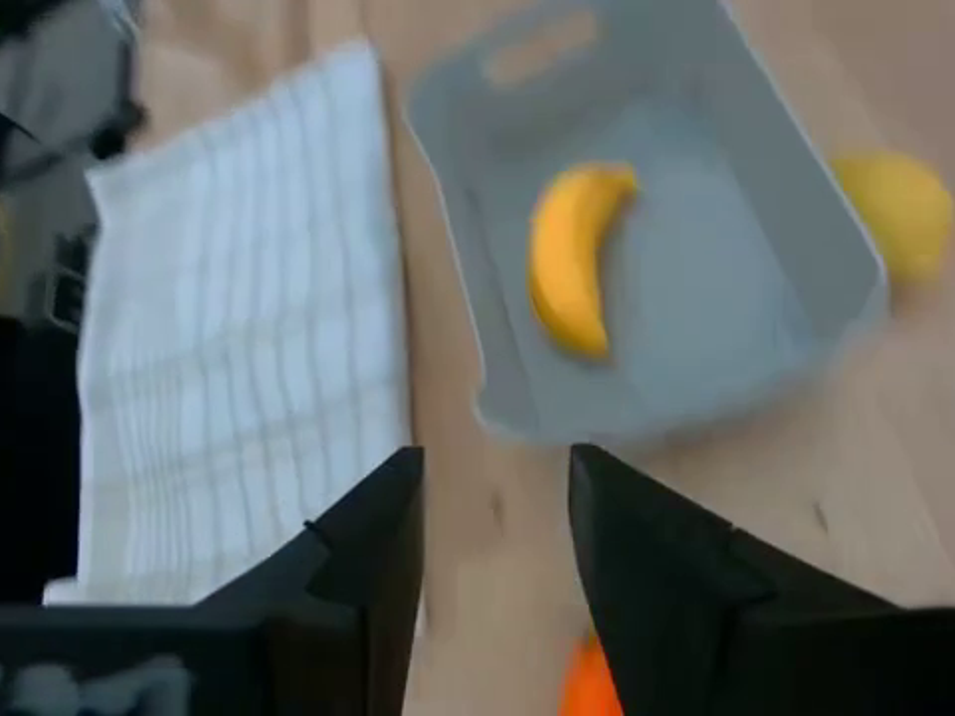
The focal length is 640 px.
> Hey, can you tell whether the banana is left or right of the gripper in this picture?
right
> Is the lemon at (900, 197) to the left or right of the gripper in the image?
right
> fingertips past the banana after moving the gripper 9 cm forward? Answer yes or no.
No.
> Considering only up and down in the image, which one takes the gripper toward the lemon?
up
